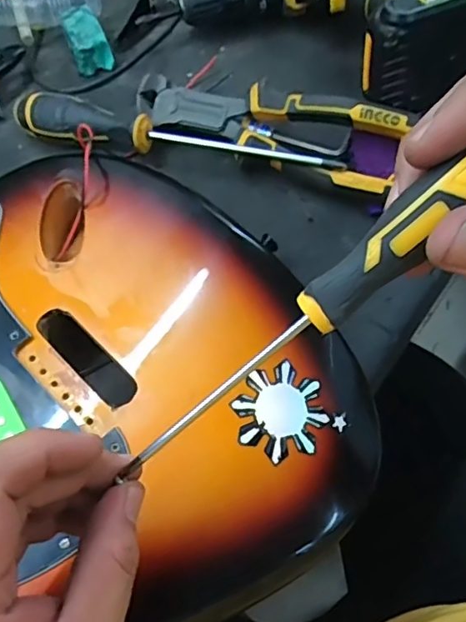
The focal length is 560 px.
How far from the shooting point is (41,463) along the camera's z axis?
0.180 meters

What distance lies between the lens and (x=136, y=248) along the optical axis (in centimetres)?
35.8

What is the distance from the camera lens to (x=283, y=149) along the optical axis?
1.360 feet

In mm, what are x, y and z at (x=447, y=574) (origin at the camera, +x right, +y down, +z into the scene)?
(194, 239, 468)

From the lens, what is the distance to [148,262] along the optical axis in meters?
0.353

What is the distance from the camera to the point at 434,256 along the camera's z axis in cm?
16.9

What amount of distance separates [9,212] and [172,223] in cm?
10.8

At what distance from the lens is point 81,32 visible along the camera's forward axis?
0.492 m

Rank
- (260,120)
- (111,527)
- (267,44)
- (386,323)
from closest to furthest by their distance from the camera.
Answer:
(111,527)
(386,323)
(260,120)
(267,44)

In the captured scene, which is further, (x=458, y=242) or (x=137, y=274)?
(x=137, y=274)

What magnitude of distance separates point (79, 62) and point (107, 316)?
267 millimetres

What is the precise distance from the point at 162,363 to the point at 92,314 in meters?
0.053

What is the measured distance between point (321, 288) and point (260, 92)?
0.279 m

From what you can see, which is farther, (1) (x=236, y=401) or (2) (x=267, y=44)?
(2) (x=267, y=44)

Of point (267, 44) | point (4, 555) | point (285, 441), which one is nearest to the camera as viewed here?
point (4, 555)

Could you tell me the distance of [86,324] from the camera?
12.97 inches

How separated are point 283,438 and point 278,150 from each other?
0.222m

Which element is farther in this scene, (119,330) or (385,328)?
(385,328)

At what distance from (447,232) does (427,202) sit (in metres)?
0.014

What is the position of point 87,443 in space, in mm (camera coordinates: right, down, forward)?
(-52, 48, 196)

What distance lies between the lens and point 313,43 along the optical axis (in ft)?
1.618

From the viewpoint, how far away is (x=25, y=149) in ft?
1.538

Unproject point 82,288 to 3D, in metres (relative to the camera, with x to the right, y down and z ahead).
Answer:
(-0.089, -0.012, 0.343)
